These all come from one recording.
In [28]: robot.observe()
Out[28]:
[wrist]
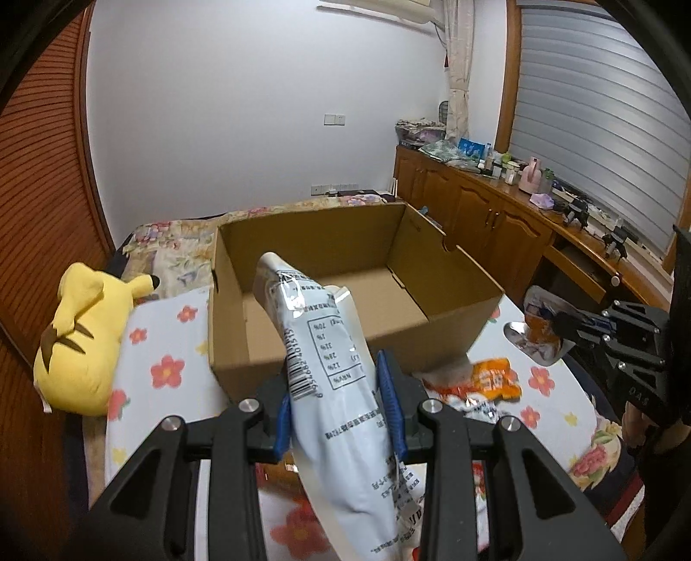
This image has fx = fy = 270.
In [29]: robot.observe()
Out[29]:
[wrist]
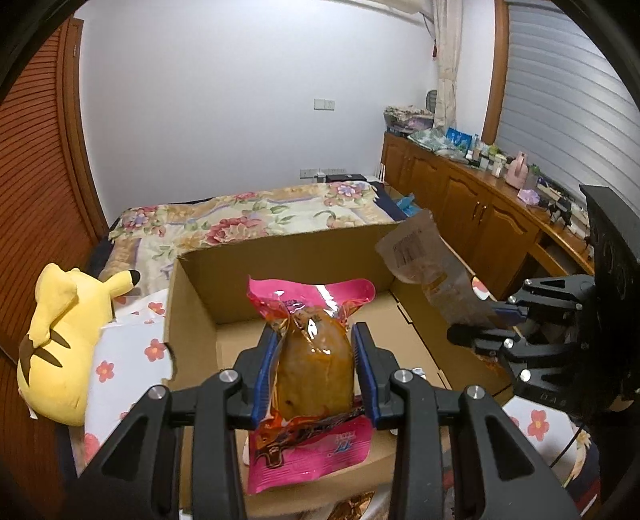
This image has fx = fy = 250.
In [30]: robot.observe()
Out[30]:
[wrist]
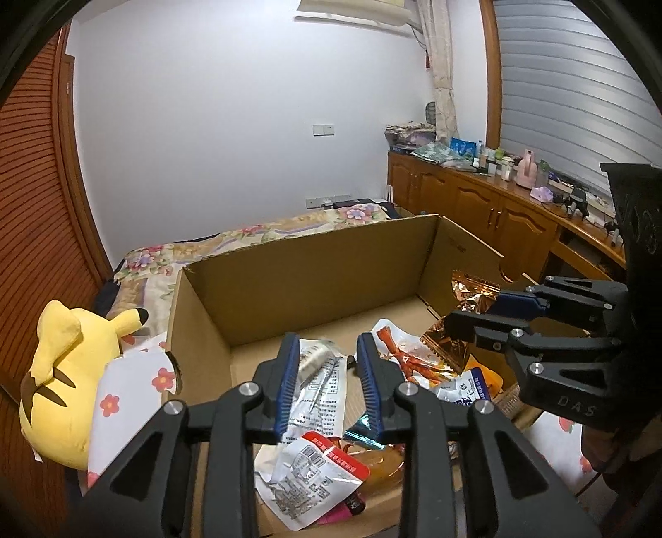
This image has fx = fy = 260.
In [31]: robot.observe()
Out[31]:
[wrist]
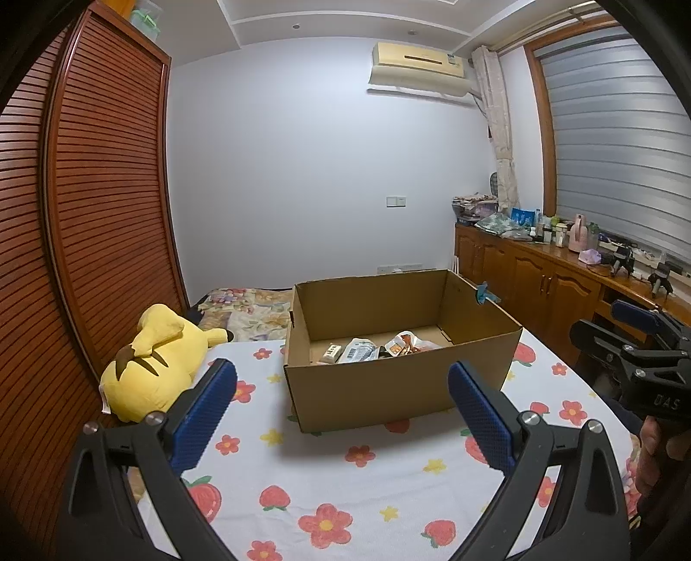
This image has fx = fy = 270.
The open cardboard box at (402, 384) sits 0.289 m from the camera.
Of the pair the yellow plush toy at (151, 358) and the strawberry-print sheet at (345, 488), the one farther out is the yellow plush toy.
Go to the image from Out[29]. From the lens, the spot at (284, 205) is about 1.149 m away.
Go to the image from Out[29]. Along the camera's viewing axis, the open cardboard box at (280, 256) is 0.271 m out.
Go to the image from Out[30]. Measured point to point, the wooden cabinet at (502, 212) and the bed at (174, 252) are 1.700 m apart.
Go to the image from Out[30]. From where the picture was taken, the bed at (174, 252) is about 1.036 m away.
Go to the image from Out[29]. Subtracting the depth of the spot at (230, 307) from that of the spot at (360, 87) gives 1.289 m.
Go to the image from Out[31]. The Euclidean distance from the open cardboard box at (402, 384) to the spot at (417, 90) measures 2.435 m.
